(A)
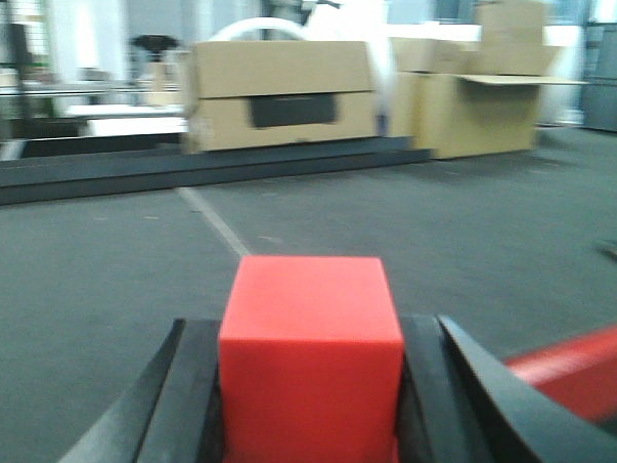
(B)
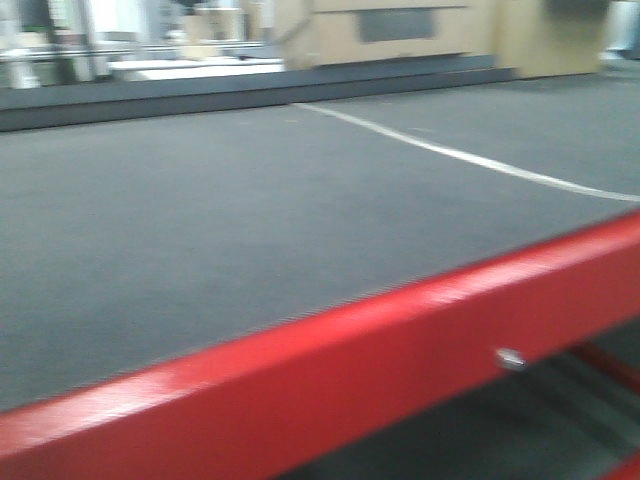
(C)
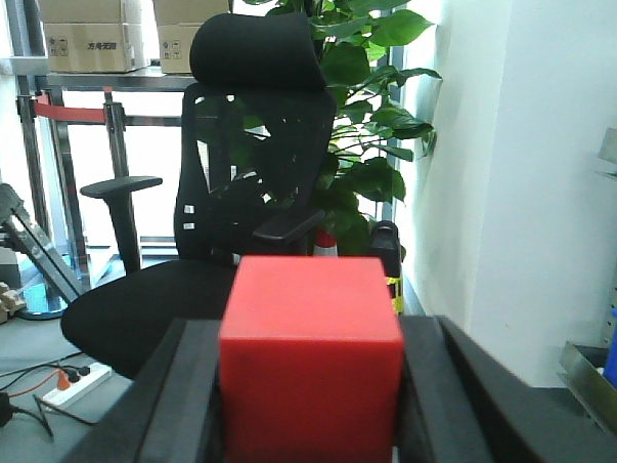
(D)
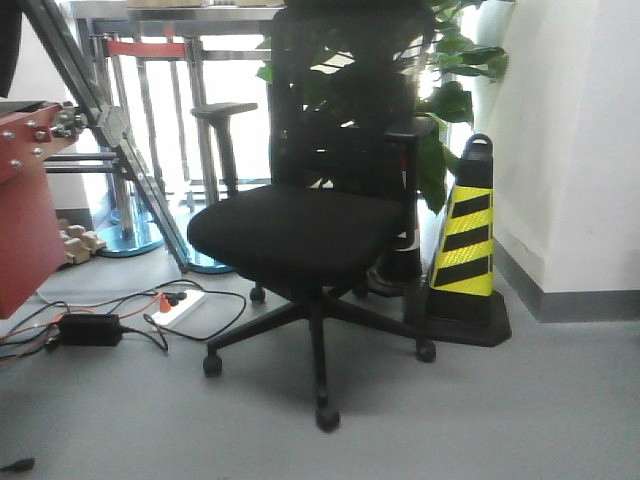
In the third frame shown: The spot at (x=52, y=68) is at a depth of 170.3 centimetres.
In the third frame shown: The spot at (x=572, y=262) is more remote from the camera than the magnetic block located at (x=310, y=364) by 122.1 centimetres.
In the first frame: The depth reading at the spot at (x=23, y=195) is 109.5 centimetres.
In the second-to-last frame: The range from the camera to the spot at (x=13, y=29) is 208.3 centimetres.
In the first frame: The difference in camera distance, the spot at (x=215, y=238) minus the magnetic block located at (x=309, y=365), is 82.6 centimetres.
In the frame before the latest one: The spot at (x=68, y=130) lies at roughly 177.8 centimetres from the camera.
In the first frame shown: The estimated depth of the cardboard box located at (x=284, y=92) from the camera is 132.7 centimetres.
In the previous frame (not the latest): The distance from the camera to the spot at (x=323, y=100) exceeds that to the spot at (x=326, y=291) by 120.2 centimetres.
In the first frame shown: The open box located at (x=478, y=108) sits 148.4 centimetres from the camera.
